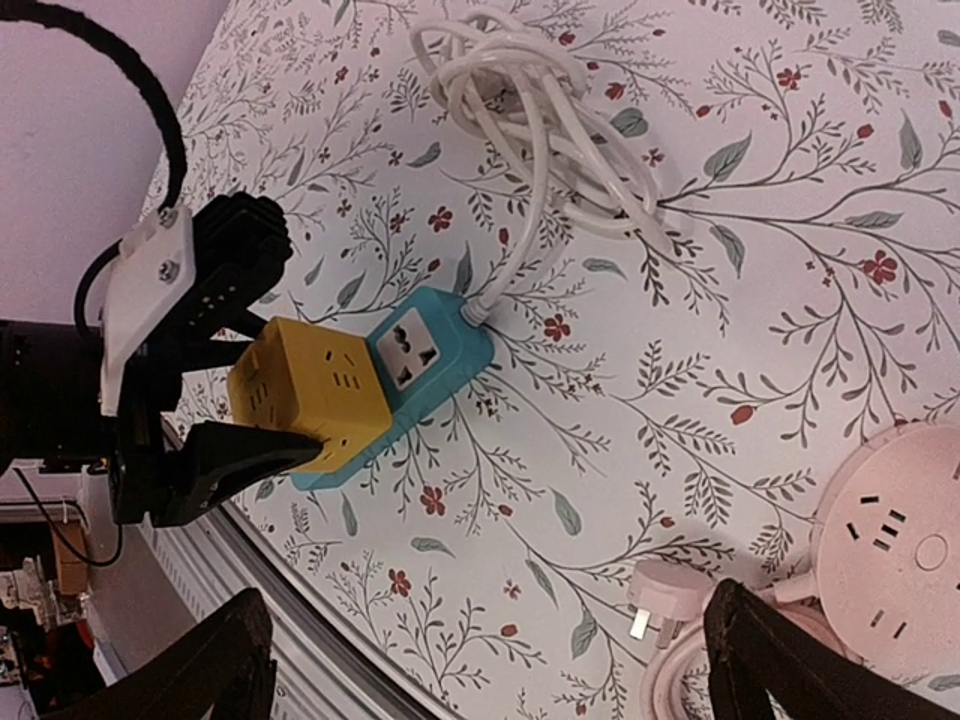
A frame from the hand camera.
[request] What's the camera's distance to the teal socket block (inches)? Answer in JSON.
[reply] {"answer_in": 10.4}
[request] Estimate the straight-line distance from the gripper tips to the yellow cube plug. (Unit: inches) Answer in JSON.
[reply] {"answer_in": 6.4}
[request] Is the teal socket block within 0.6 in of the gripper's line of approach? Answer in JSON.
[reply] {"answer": false}
